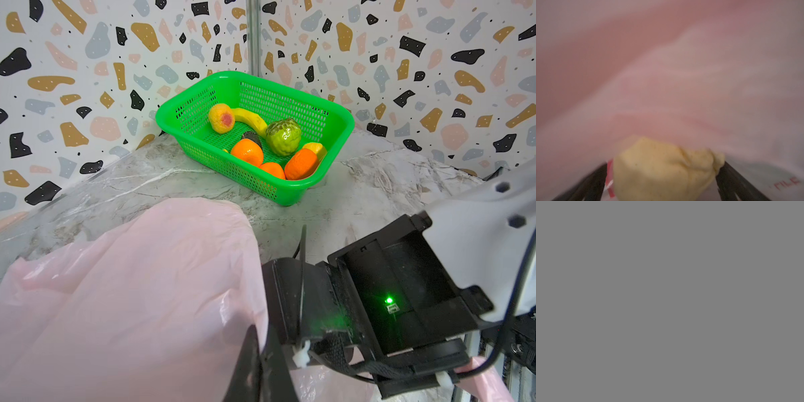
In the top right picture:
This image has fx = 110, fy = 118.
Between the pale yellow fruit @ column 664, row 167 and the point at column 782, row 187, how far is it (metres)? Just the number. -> 0.115
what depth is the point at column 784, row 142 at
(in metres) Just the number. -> 0.122
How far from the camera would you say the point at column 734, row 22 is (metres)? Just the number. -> 0.190
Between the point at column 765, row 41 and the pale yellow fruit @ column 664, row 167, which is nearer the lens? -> pale yellow fruit @ column 664, row 167
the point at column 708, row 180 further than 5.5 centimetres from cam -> yes
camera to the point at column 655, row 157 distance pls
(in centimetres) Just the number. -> 7.4
